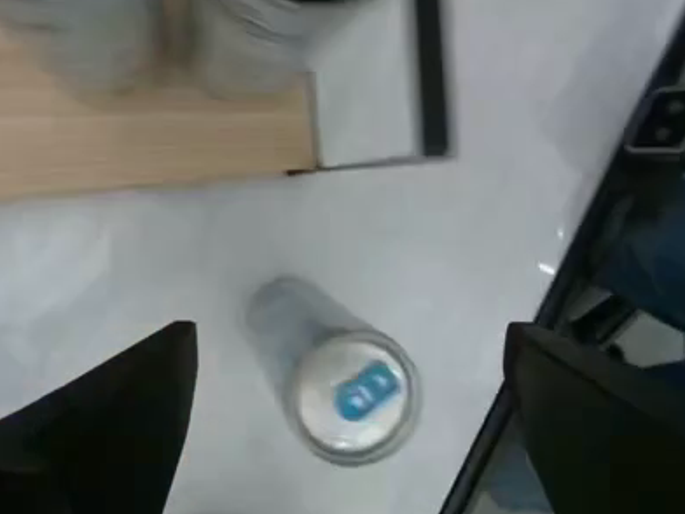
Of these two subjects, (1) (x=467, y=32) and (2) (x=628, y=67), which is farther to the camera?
(2) (x=628, y=67)

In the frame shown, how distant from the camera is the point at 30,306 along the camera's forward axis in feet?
0.974

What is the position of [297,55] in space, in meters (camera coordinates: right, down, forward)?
(-0.014, -0.062, 0.173)

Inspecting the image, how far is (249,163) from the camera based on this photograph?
27.9cm

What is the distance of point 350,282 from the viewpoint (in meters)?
0.350

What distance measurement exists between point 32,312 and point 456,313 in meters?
0.257

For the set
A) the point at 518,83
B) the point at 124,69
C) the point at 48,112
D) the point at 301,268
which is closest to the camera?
the point at 124,69

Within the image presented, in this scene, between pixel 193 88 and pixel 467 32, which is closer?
pixel 193 88

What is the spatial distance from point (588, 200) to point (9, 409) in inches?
15.04

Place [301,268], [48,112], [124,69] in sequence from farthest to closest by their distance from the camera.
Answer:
[301,268] > [48,112] > [124,69]

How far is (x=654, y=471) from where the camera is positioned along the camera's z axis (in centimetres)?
7.0

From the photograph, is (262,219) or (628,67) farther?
(628,67)

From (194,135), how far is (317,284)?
120mm

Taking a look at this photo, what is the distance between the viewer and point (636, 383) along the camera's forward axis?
0.082 m

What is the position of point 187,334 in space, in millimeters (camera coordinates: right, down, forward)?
(-28, 14, 99)

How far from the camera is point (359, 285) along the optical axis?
0.353 metres

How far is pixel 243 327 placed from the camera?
333 millimetres

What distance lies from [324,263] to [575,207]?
0.574ft

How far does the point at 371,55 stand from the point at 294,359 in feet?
0.664

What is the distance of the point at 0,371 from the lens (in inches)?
11.64

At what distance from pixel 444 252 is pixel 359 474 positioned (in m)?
0.152

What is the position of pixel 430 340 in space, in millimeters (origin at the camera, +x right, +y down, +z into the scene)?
(55, 53, 370)

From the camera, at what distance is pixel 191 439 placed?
13.06 inches
